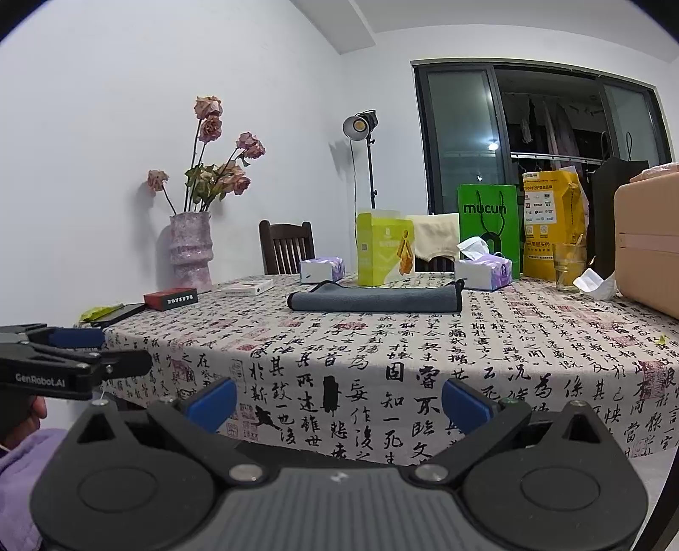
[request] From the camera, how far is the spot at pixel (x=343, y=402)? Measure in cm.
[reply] roughly 32.1 cm
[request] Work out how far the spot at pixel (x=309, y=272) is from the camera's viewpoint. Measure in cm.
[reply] roughly 89.7 cm
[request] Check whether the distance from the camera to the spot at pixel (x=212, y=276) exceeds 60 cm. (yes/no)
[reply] yes
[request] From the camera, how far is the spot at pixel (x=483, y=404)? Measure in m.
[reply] roughly 0.094 m
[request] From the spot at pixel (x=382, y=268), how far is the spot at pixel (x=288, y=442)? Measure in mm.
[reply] roughly 549 mm
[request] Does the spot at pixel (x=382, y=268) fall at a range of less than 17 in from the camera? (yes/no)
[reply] no
